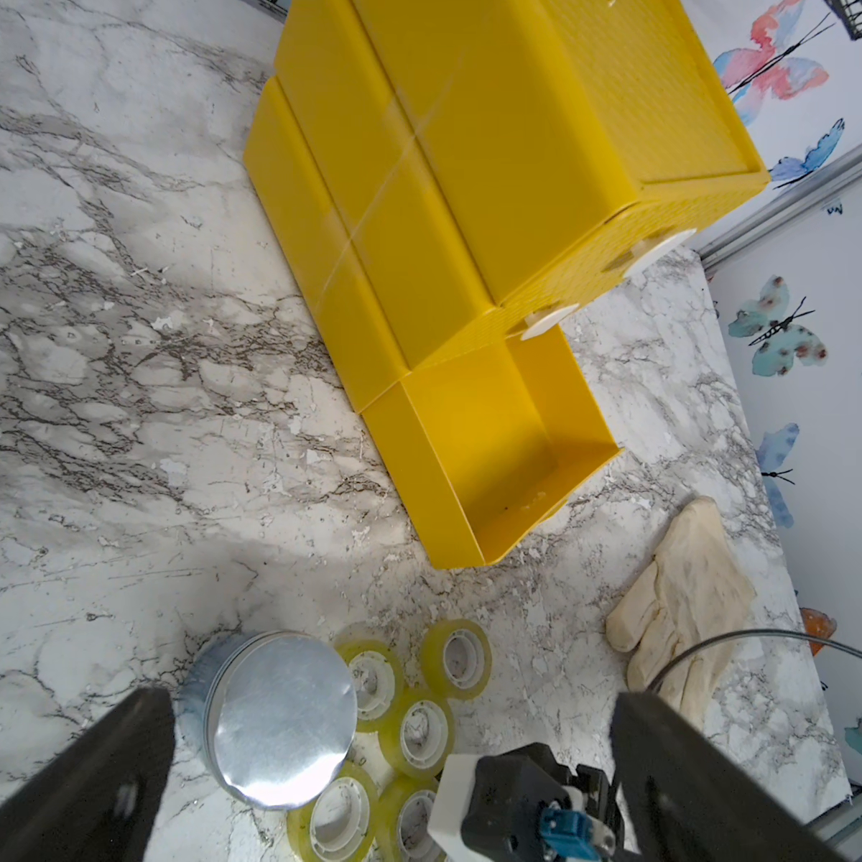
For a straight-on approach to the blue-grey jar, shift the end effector 46 millimetres left and 97 millimetres down.
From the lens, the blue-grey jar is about 199 millimetres away.
